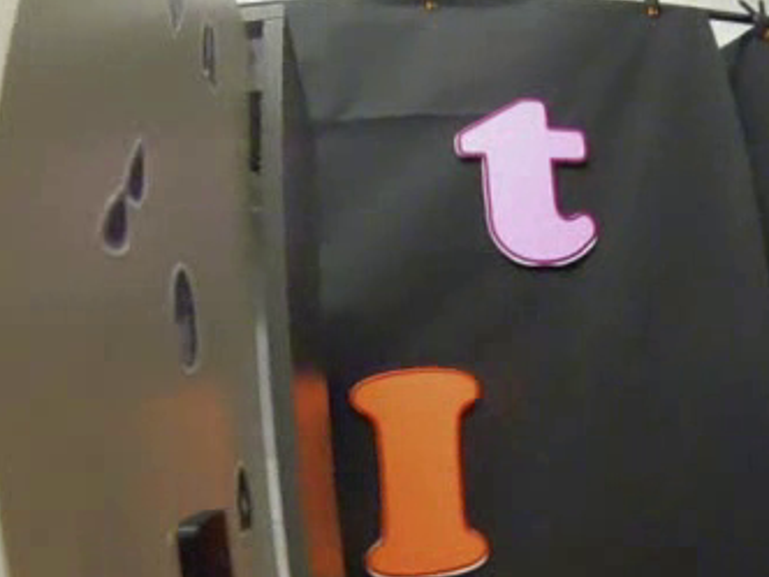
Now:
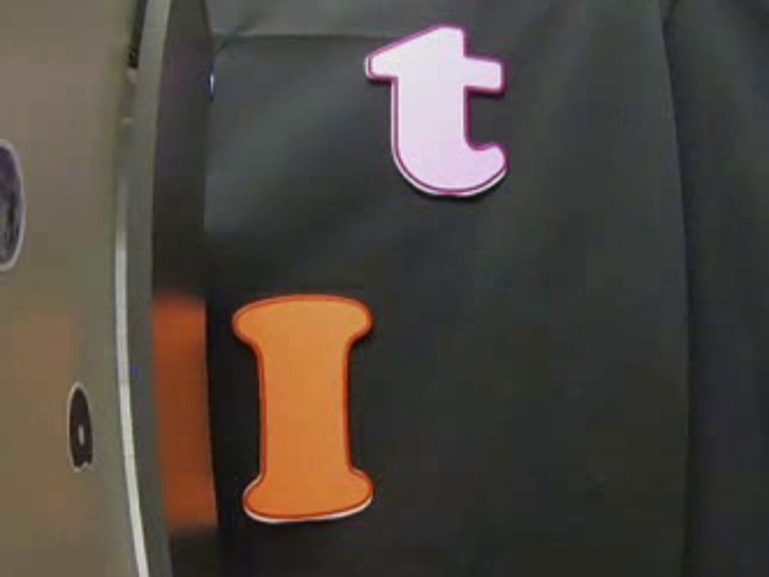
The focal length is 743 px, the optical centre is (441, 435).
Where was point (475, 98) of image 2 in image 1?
[561, 169]
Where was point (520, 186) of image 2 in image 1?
[609, 252]
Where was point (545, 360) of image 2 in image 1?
[646, 416]
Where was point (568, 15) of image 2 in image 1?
[639, 78]
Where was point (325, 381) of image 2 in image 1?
[439, 448]
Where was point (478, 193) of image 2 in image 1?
[571, 262]
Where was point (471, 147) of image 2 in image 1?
[561, 217]
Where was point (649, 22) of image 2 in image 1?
[716, 78]
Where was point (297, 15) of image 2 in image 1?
[385, 96]
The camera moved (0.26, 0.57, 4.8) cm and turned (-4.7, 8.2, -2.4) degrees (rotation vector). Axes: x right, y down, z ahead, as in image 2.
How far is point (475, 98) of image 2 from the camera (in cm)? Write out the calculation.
In image 1: (561, 169)
Lens distortion: too large to triangulate
Depth by eye ≈ 75.9 cm
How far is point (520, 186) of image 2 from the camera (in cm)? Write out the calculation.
In image 1: (609, 252)
Lens distortion: too large to triangulate
Depth by eye ≈ 78.2 cm
